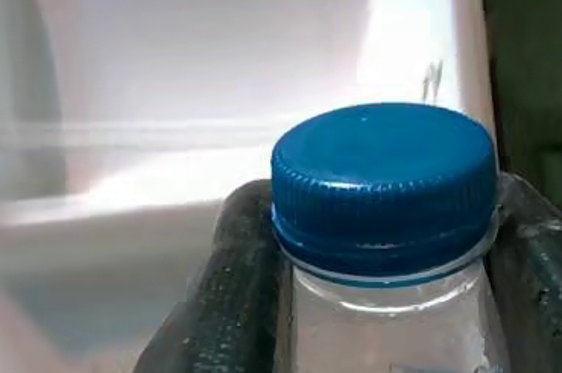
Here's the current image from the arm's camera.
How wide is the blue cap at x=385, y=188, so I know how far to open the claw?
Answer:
2.7 cm.
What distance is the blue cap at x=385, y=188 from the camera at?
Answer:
6.8 cm.
